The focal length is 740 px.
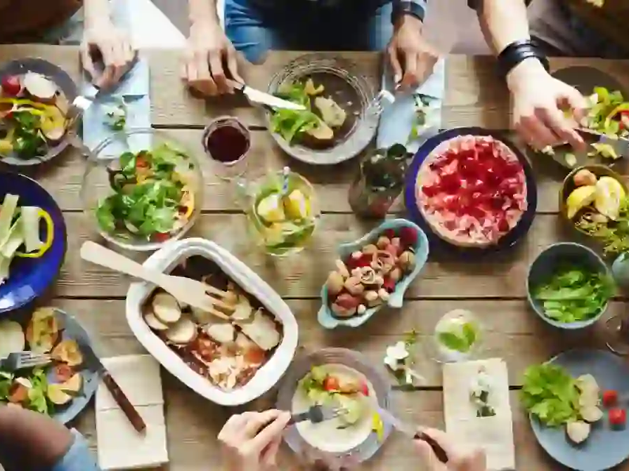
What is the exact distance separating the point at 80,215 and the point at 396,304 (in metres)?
0.54

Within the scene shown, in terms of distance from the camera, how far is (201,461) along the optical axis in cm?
117

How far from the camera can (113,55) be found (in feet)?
4.07

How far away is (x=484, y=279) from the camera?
49.8 inches

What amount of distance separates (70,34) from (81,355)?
61 centimetres

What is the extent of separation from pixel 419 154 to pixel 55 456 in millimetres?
767

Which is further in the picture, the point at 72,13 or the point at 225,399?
the point at 72,13

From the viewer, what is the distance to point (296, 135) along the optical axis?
1.25 m

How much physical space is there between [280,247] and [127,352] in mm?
301

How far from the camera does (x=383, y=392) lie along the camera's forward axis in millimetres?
1203

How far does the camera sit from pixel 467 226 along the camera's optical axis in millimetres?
1236

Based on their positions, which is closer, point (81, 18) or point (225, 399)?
point (225, 399)

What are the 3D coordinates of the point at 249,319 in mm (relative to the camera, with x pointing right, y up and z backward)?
(-105, -136, -1194)

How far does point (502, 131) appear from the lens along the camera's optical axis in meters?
1.32

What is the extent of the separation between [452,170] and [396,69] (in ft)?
0.69

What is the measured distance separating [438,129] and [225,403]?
60 cm

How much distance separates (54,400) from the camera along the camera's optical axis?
1135 mm

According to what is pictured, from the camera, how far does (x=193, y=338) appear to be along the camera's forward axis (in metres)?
1.17

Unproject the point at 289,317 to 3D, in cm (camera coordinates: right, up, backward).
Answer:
(-4, -13, -118)

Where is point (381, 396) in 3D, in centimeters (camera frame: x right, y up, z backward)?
(11, -26, -120)
